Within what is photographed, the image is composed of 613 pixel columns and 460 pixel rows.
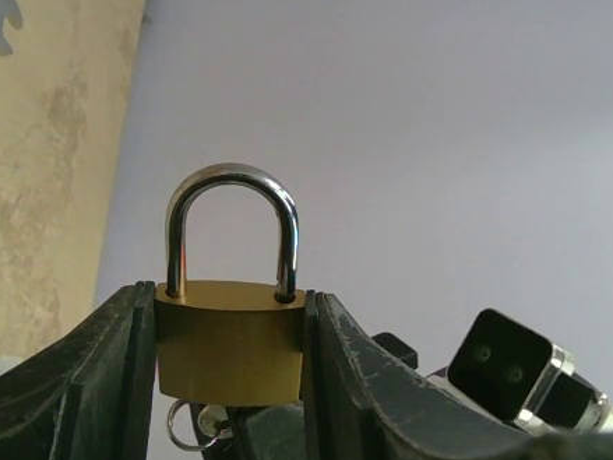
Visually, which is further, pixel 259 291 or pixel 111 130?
pixel 111 130

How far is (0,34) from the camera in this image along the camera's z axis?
17.76 inches

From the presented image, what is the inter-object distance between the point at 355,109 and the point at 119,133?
0.306m

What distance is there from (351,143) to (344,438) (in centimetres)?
71.2

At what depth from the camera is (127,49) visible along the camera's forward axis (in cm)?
73.6

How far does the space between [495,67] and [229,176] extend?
0.752 meters

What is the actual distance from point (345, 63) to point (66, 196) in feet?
1.364

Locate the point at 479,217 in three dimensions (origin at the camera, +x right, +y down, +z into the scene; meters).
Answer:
(0.209, -0.016, 0.747)

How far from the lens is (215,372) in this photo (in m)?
0.139

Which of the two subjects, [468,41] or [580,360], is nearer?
[580,360]

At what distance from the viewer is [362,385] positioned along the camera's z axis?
8.8cm

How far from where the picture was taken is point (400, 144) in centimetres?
77.6

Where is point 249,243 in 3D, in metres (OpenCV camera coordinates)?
(-0.073, 0.017, 0.745)

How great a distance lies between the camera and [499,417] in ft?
0.884

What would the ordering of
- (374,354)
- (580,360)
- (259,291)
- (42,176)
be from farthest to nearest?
(580,360), (42,176), (259,291), (374,354)

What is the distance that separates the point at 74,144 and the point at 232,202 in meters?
0.219

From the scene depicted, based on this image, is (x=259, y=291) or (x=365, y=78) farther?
(x=365, y=78)

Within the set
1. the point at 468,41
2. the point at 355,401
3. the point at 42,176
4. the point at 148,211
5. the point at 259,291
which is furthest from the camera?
the point at 468,41

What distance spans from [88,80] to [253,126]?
0.760 ft

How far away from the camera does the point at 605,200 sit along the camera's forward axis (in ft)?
2.456

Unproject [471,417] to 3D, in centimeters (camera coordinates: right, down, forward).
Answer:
(2.0, 2.3, 7.7)

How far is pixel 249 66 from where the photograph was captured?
81.6cm

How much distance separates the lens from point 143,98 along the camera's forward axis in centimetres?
80.6
